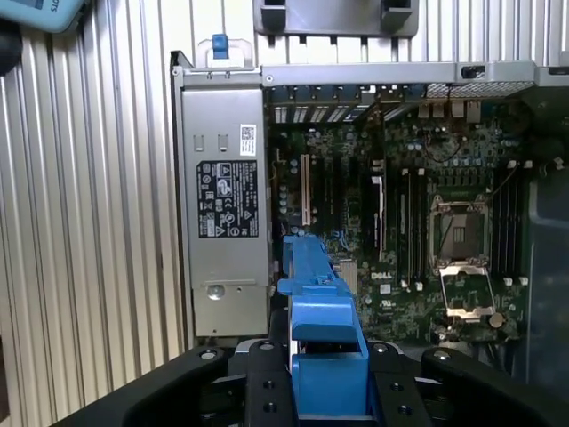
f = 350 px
**Question:** What depth would a depth sensor at the camera report for the point at column 449, row 305?
1) 1421 mm 2) 804 mm 3) 2511 mm 4) 455 mm
**Answer:** 4

**Question:** What depth would a depth sensor at the camera report for the point at column 266, row 261?
1) 302 mm 2) 451 mm
**Answer:** 1

**Question:** What depth would a depth sensor at the camera report for the point at column 143, row 60?
1) 211 mm 2) 455 mm 3) 981 mm
**Answer:** 2

**Question:** What depth would a depth sensor at the camera report for the point at column 274, row 179?
1) 1011 mm 2) 1537 mm 3) 438 mm 4) 665 mm
**Answer:** 3

**Question:** What depth would a depth sensor at the camera report for the point at column 449, row 20?
1) 813 mm 2) 455 mm
**Answer:** 2

**Question:** What depth would a depth sensor at the camera report for the point at column 335, row 97?
1) 318 mm 2) 678 mm
**Answer:** 1

**Question:** From where this photo was taken, how far away is the point at column 304, row 212?
1) 2028 mm 2) 434 mm 3) 938 mm 4) 201 mm
**Answer:** 2

**Question:** How far apart are the point at column 143, row 60 and the point at column 449, row 20 in real space, point to point?
1) 816 mm 2) 402 mm
**Answer:** 2

